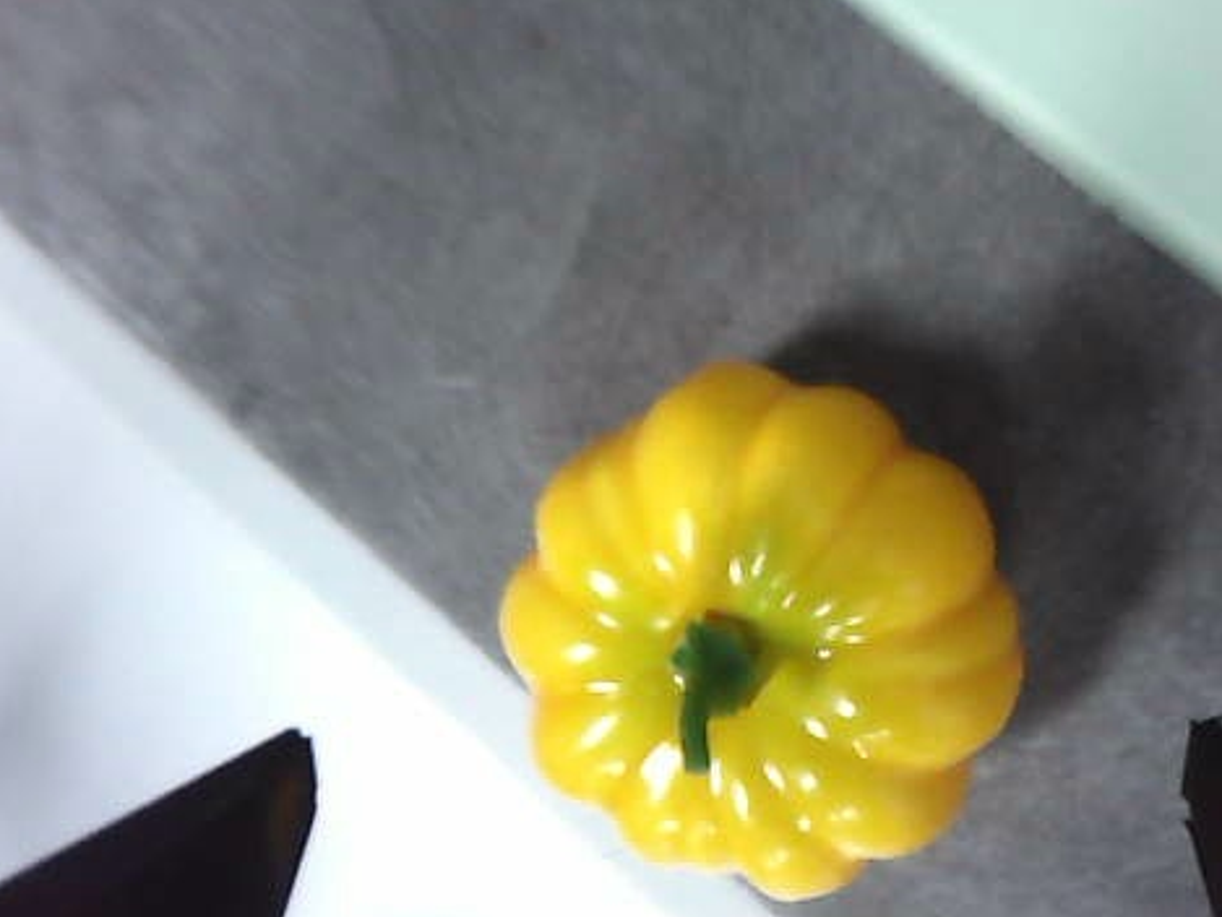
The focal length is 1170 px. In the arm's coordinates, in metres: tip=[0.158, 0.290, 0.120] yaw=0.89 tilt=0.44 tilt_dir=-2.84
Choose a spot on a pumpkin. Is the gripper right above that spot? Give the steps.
Pumpkin: pixel (759, 629)
Spot straight below the gripper: (870, 655)
Error right in the picture ≈ -0.016 m
Error up in the picture ≈ 0.002 m
Picture right, in the arm's axes = (cos(yaw), sin(yaw)) = (cos(0.89), sin(0.89)) = (0.629, 0.777)
Picture up, in the arm's axes = (-sin(yaw), cos(yaw)) = (-0.777, 0.629)
Move = error right * picture right + error up * picture up = -0.016 * (0.629, 0.777) + 0.002 * (-0.777, 0.629) = (-0.012, -0.011) m
Target = tip + move = (0.158, 0.290) + (-0.012, -0.011) = (0.146, 0.279) m
Length of the move = sqrt((-0.012)^2 + (-0.011)^2) = 0.016 m
Lined up (within 0.02 m)? 0.016 < 0.02, so yes
